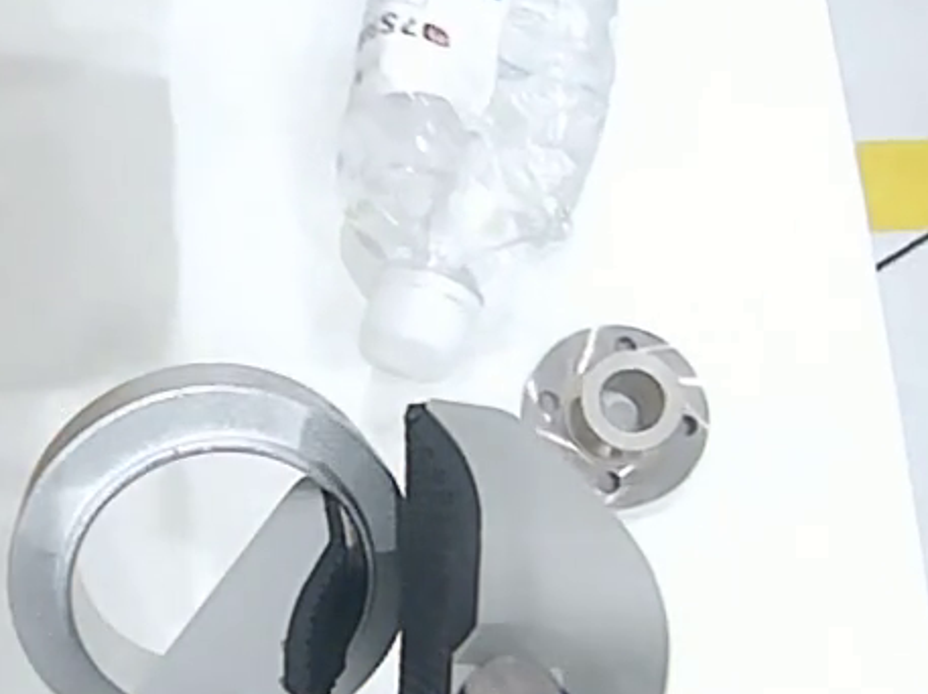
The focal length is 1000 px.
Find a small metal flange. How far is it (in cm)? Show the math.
Location: (622, 400)
Endpoints: (559, 342), (690, 473)
Size in the image = √((690 − 559)² + (473 − 342)²) = 185 px
Physical size ≈ 5.6 cm
Distance = focal length × physical size ÷ size in the image = 1000 × 5.6 ÷ 185 = 30.3 cm
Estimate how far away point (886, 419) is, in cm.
30.8
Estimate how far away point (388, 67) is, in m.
0.268
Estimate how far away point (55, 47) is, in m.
0.321
